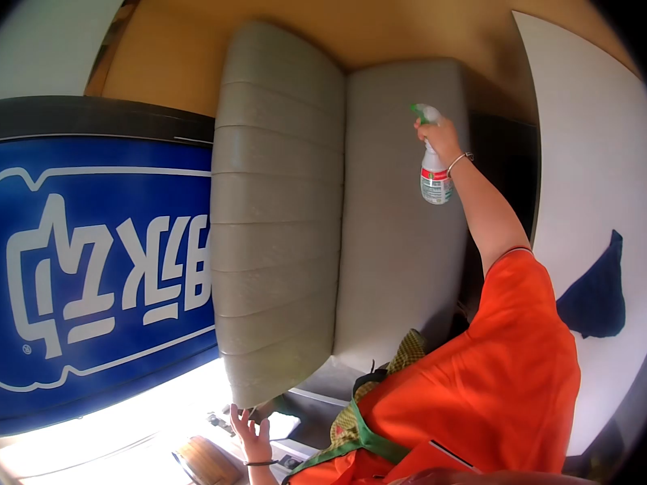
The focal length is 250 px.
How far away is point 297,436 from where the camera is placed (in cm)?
129.0

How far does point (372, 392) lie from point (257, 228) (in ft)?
1.45

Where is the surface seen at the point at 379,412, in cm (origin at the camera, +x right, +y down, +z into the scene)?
(6.6, 18.6, 22.2)

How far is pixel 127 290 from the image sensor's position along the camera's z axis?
42.4 centimetres

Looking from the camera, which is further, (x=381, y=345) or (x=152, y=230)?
(x=381, y=345)

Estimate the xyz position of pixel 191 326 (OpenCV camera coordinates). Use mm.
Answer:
(-366, 235, 595)

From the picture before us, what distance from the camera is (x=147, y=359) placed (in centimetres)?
46.5

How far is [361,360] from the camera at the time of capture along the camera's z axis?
3.090ft

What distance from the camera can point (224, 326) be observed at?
59.1cm

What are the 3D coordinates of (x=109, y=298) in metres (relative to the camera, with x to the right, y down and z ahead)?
(-0.470, 0.121, 0.383)

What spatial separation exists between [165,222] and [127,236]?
0.343 feet

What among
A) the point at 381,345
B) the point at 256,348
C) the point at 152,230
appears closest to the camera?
the point at 152,230

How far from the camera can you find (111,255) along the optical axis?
0.39 meters

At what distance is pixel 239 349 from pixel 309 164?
0.53 m

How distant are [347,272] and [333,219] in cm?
23.0

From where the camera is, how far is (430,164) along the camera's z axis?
1.529 feet

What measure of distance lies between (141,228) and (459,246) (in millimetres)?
892

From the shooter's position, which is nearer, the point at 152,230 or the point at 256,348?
the point at 152,230

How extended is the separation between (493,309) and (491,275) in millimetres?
53

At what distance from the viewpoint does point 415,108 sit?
415 mm

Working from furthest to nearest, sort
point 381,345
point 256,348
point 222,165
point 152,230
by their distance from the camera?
point 381,345 → point 256,348 → point 222,165 → point 152,230

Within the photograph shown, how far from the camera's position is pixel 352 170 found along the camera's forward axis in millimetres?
862
